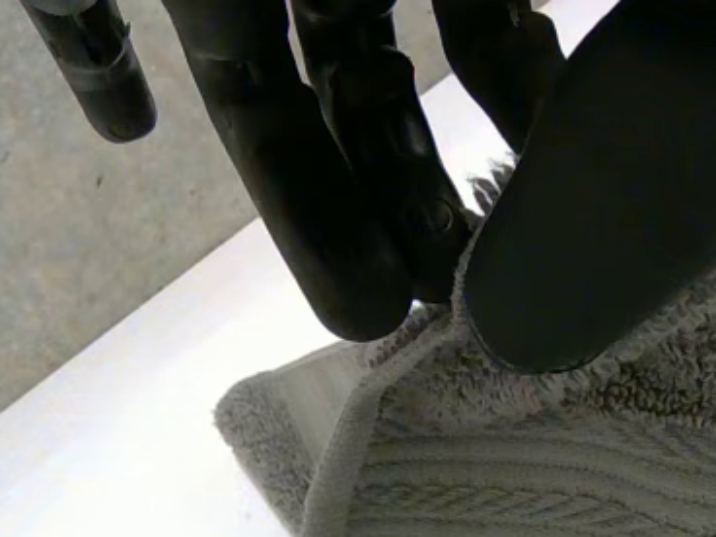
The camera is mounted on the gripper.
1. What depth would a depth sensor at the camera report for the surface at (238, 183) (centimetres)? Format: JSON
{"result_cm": 68.9}
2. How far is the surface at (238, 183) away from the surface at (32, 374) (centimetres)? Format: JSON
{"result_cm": 23.4}
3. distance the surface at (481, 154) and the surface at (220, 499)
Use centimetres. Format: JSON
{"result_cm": 29.3}
